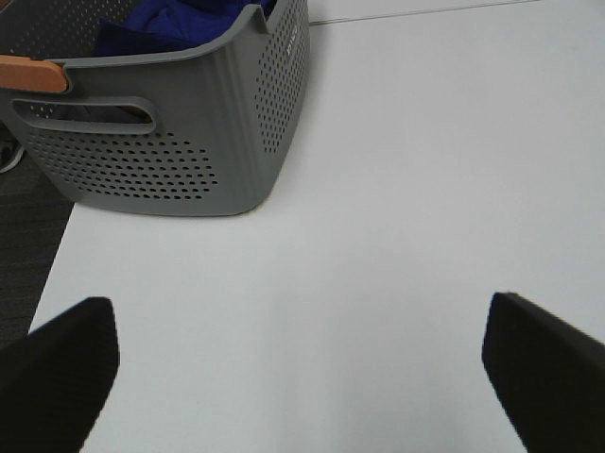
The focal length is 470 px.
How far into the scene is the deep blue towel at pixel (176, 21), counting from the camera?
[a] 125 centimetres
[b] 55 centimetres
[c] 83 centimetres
[b]
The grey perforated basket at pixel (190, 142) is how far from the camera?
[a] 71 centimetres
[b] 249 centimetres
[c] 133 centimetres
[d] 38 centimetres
[d]
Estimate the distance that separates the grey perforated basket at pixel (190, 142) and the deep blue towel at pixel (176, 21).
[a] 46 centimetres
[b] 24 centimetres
[b]
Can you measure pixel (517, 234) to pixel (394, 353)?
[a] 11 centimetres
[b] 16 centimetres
[b]
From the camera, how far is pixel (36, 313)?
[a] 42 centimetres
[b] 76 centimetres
[a]
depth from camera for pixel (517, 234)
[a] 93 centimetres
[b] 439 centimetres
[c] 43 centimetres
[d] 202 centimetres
[c]
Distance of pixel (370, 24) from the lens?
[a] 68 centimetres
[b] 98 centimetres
[a]
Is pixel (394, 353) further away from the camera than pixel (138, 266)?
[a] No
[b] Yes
[a]
